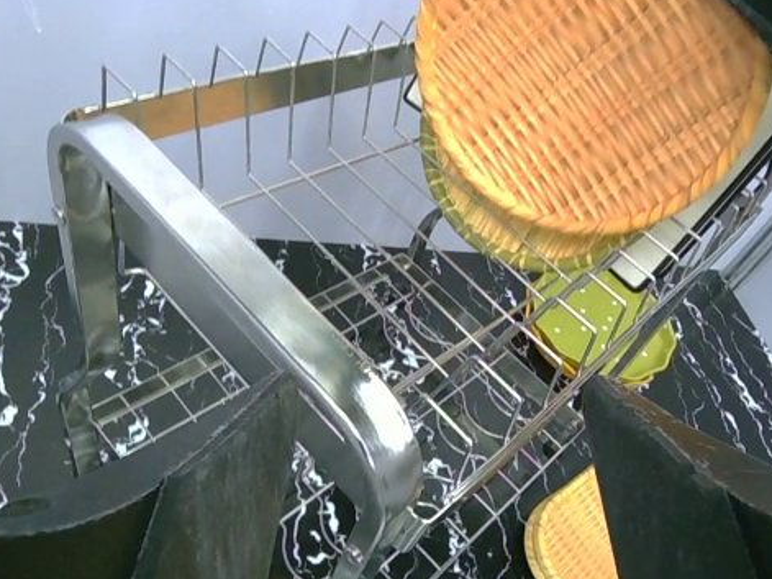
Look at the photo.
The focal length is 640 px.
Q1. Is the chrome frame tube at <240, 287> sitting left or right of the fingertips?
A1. That's left.

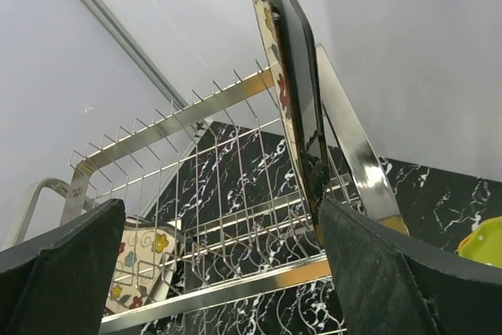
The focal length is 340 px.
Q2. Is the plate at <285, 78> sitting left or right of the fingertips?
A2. That's right.

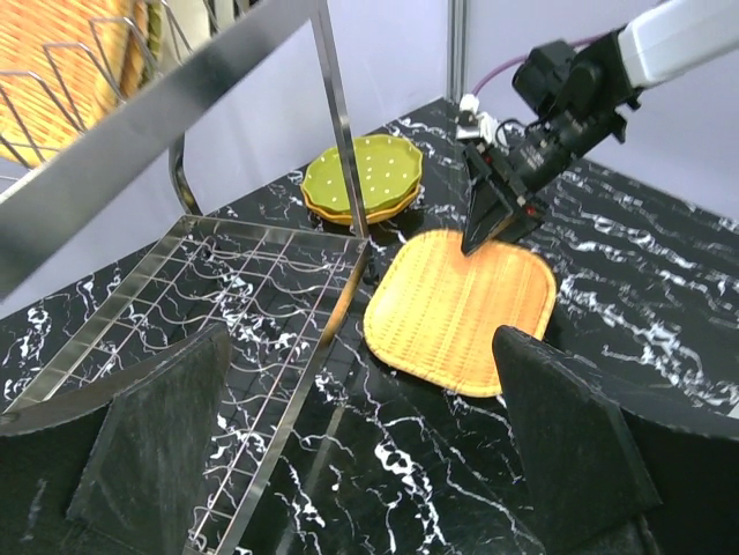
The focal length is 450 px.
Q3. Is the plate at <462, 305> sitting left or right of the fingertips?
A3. That's right.

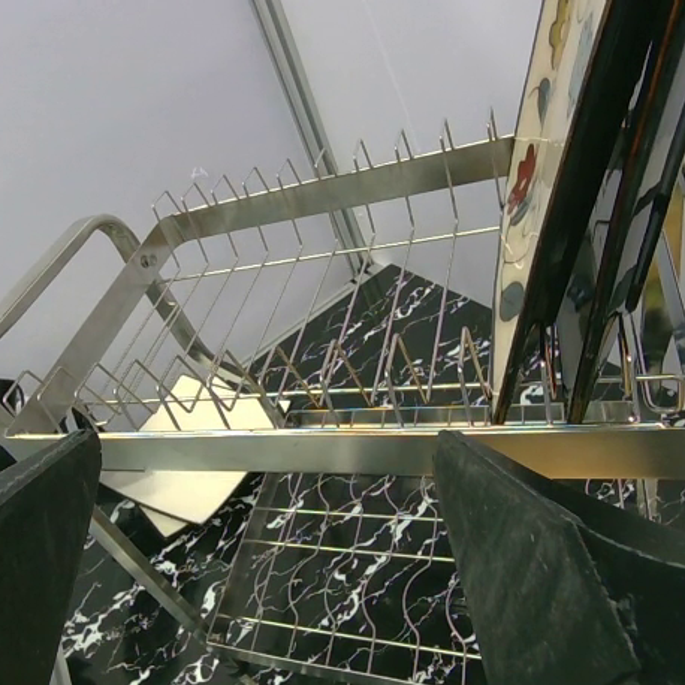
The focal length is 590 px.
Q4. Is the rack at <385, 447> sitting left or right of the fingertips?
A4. That's right.

